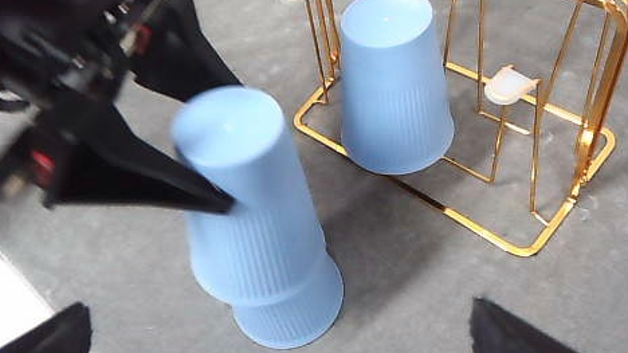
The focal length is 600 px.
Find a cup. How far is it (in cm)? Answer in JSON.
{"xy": [396, 117], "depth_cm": 39.2}
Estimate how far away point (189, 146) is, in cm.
28.7
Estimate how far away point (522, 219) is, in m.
0.433
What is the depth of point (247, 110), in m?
0.293
